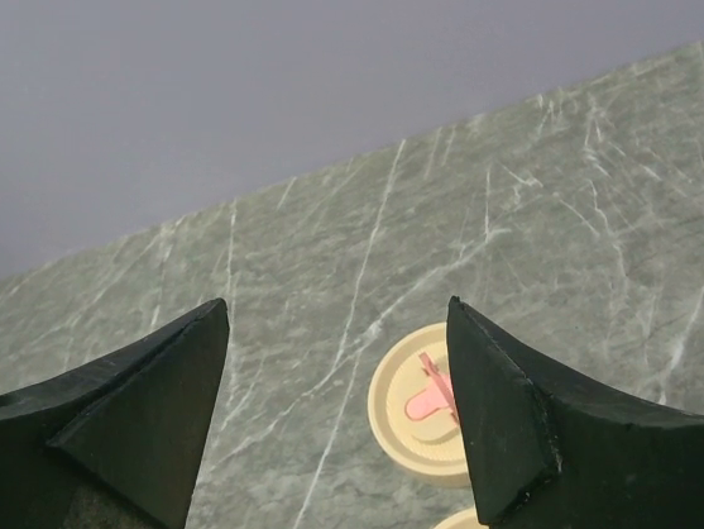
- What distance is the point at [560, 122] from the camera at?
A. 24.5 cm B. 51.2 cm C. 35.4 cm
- B. 51.2 cm
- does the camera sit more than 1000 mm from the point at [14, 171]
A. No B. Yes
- A. No
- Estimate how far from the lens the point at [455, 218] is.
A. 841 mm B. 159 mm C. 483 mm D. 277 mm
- C. 483 mm
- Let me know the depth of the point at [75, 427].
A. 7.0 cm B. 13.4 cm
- A. 7.0 cm
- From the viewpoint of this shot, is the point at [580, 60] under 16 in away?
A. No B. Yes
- A. No
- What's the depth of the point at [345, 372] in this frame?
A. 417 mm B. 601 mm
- A. 417 mm
